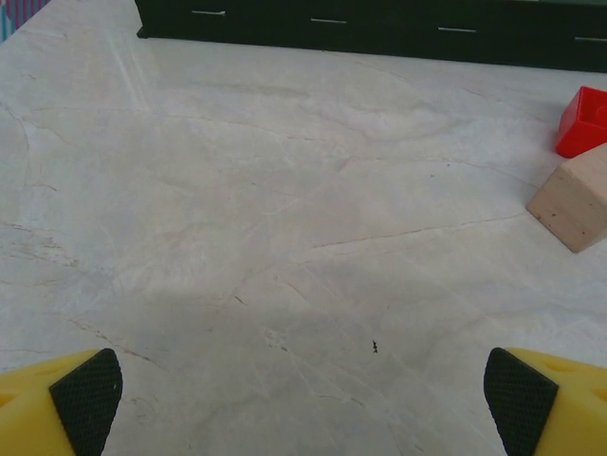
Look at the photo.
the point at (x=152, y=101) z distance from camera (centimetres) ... 22.6
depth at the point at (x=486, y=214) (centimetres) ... 17.6
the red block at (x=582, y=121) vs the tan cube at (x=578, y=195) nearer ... tan cube
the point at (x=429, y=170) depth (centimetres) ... 19.2
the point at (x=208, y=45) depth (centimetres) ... 26.0
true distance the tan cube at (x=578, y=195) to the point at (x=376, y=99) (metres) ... 0.119
